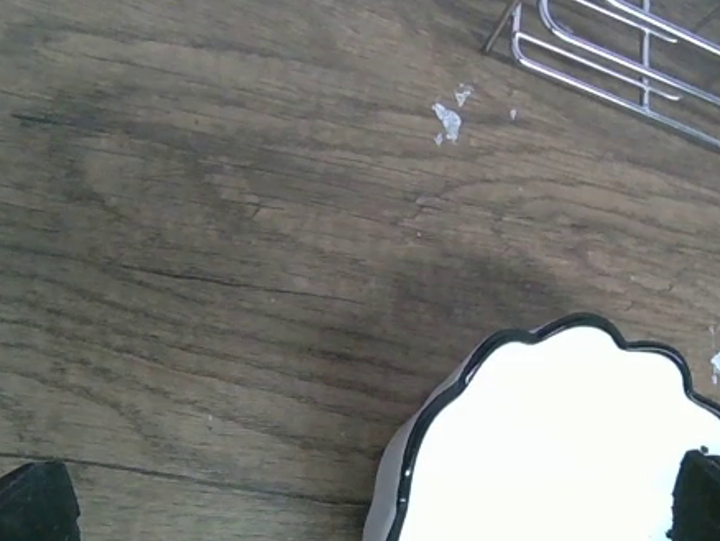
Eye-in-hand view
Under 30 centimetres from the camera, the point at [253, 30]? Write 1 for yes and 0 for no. 1
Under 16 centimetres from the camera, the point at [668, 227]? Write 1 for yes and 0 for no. 0
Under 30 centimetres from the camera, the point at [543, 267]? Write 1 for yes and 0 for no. 1
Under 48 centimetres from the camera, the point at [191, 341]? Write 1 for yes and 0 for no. 1
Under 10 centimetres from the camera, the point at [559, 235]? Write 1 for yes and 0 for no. 0
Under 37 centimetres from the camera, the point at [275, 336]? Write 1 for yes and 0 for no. 1
